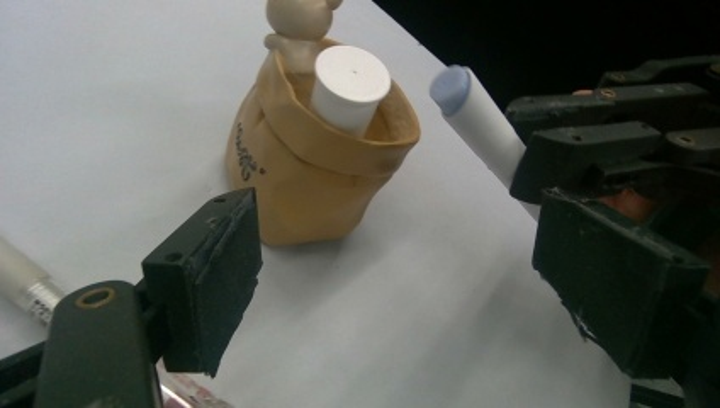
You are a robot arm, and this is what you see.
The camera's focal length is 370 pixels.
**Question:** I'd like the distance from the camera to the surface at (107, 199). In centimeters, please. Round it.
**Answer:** 16

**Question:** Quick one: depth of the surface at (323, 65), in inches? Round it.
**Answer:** 5

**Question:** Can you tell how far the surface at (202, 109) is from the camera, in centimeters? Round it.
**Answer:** 22

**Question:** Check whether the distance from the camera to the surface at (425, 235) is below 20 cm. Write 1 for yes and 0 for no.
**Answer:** 0

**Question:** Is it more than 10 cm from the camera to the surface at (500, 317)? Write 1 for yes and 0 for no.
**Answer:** 1

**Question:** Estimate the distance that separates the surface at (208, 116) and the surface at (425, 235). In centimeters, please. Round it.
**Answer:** 16

